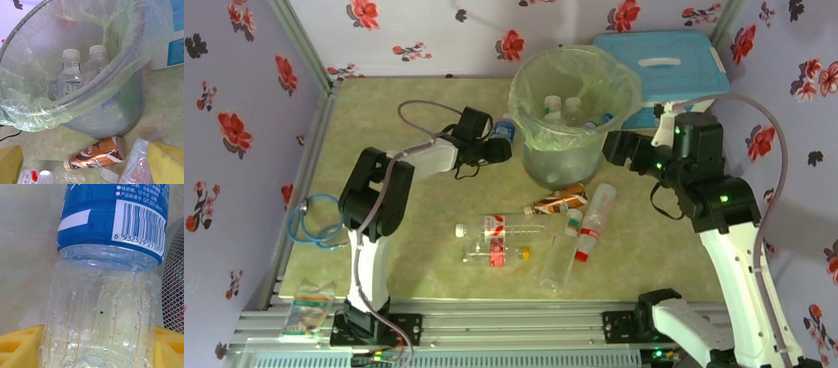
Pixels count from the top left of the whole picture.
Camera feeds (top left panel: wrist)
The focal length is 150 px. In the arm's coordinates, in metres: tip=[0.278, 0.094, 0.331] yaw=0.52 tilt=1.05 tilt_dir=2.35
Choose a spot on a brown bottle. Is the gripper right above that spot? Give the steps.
Brown bottle: pixel (97, 155)
Spot straight below the gripper: (140, 172)
Offset right in the image ≈ -0.084 m
Offset up in the image ≈ 0.039 m
Image right, in the arm's axes = (cos(yaw), sin(yaw)) = (cos(0.52), sin(0.52)) = (0.868, 0.497)
Image up, in the arm's axes = (-sin(yaw), cos(yaw)) = (-0.497, 0.868)
Move = offset right × image right + offset up × image up = -0.084 × (0.868, 0.497) + 0.039 × (-0.497, 0.868) = (-0.092, -0.008) m
Goal = tip + move = (0.278, 0.094) + (-0.092, -0.008) = (0.186, 0.086) m
Distance to move = √((-0.092)² + (-0.008)²) = 0.092 m
Lined up (within 0.02 m)? 0.092 ≥ 0.02, so no
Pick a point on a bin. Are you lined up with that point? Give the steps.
Bin: pixel (111, 115)
Spot straight below the gripper: (140, 172)
Offset right in the image ≈ -0.015 m
Offset up in the image ≈ 0.084 m
Image right, in the arm's axes = (cos(yaw), sin(yaw)) = (cos(0.52), sin(0.52)) = (0.868, 0.497)
Image up, in the arm's axes = (-sin(yaw), cos(yaw)) = (-0.497, 0.868)
Move = offset right × image right + offset up × image up = -0.015 × (0.868, 0.497) + 0.084 × (-0.497, 0.868) = (-0.055, 0.065) m
Goal = tip + move = (0.278, 0.094) + (-0.055, 0.065) = (0.223, 0.159) m
Distance to move = √((-0.055)² + 0.065²) = 0.085 m
Lined up (within 0.02 m)? 0.085 ≥ 0.02, so no
